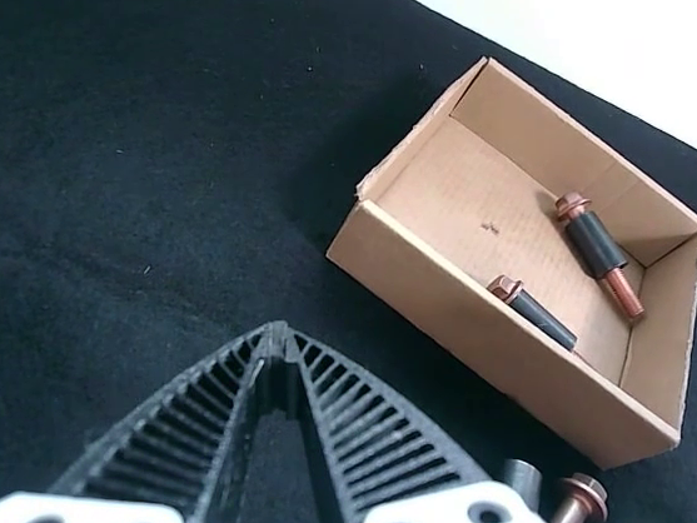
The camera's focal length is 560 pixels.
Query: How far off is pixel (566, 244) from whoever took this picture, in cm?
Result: 33.1
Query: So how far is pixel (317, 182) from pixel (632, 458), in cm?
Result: 18.2
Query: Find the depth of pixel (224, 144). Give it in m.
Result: 0.269
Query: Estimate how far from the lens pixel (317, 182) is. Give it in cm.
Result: 27.6
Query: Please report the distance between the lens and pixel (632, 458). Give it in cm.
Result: 23.4
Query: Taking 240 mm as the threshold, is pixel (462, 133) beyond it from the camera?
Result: Yes.
